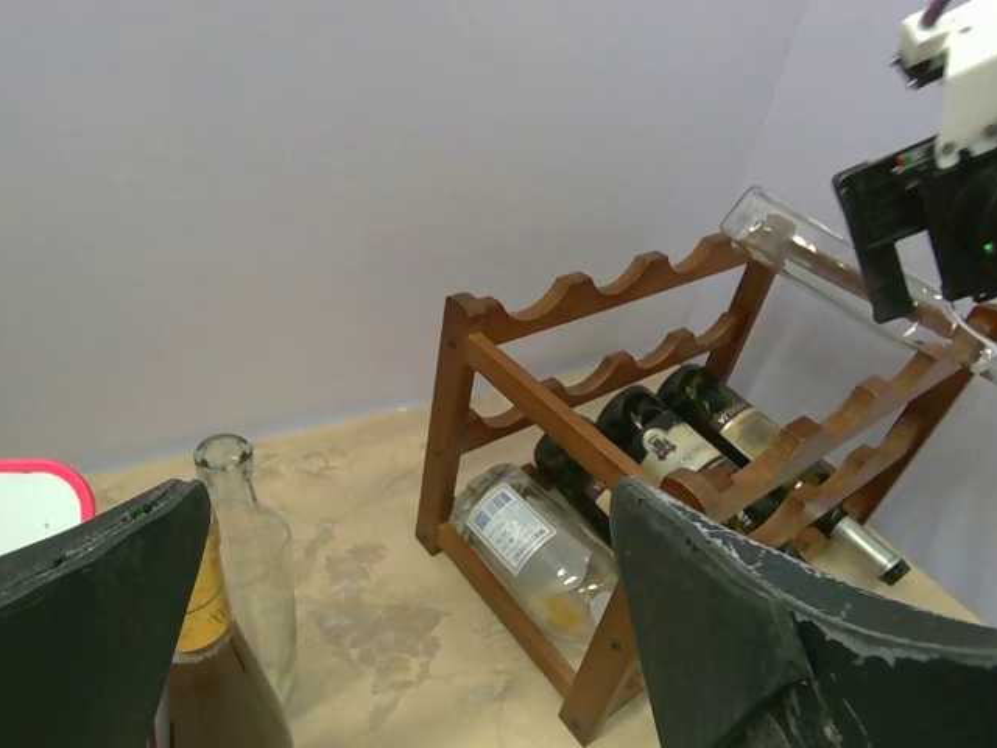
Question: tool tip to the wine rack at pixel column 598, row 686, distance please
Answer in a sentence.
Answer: Right now, the wine rack at pixel column 598, row 686 is 15.2 inches from the gripper tips.

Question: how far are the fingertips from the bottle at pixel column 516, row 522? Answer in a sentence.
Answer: The separation between the fingertips and the bottle at pixel column 516, row 522 measures 17.0 inches.

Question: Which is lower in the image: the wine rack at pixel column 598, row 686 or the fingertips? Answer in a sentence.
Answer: The wine rack at pixel column 598, row 686 is lower in the image.

